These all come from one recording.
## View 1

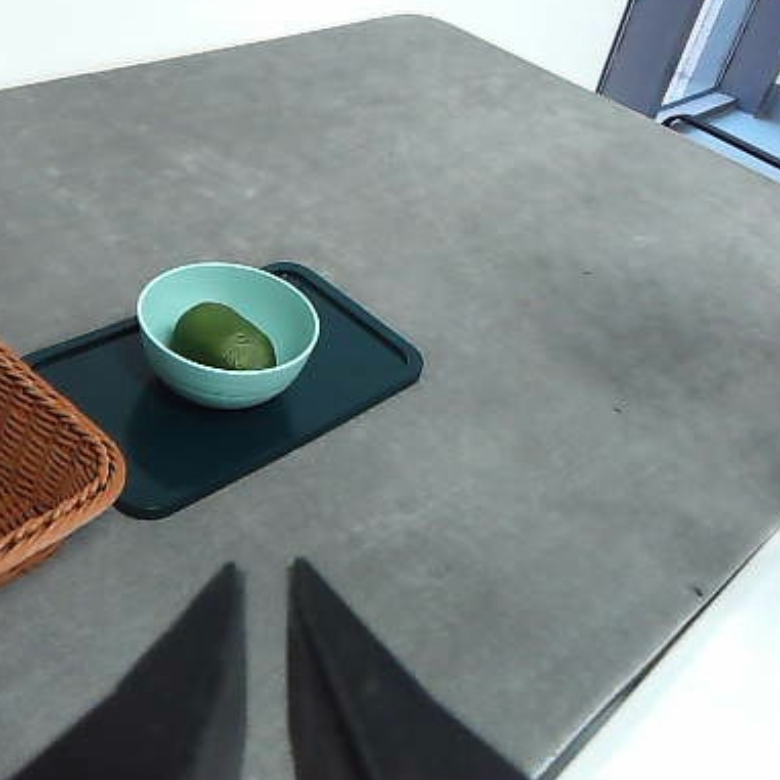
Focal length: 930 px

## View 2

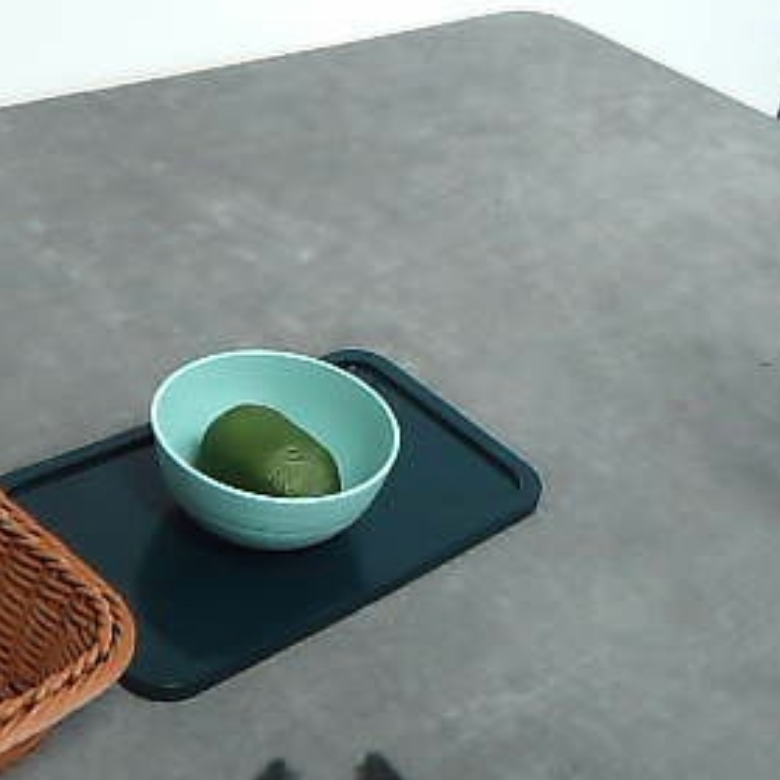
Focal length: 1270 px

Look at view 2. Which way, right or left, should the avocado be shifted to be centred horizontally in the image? right
